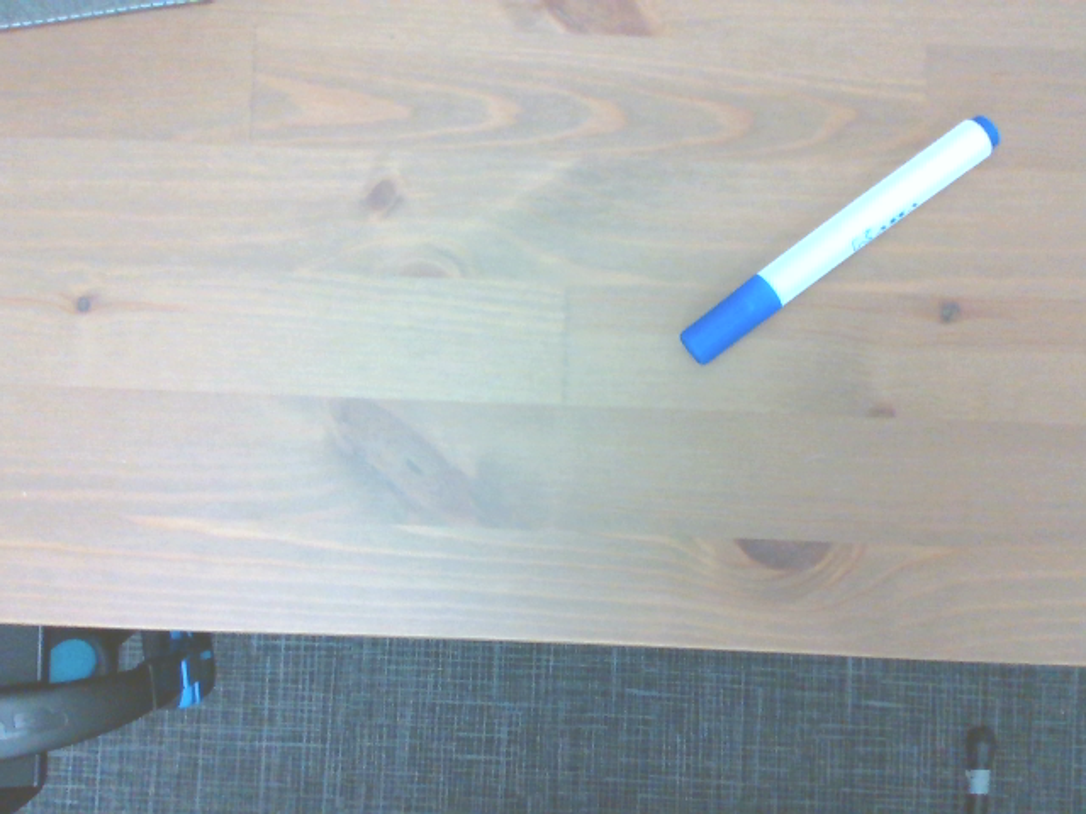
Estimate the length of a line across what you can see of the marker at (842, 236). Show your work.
Real size: about 13.6 cm
Edge pixels: (688, 350), (994, 125)
Apparent size = sqrt((994 - 688)^2 + (350 - 125)^2) = 380 px
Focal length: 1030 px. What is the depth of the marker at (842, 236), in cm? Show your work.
Depth = focal length * real size / apparent size = 1030 * 13.6 / 380 = 36.9 cm
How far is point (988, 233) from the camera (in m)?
0.38
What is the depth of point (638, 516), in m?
0.38
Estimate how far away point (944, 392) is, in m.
0.38
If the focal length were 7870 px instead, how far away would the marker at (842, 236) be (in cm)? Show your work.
Depth = focal length * real size / apparent size = 7870 * 13.6 / 380 = 281.7 cm
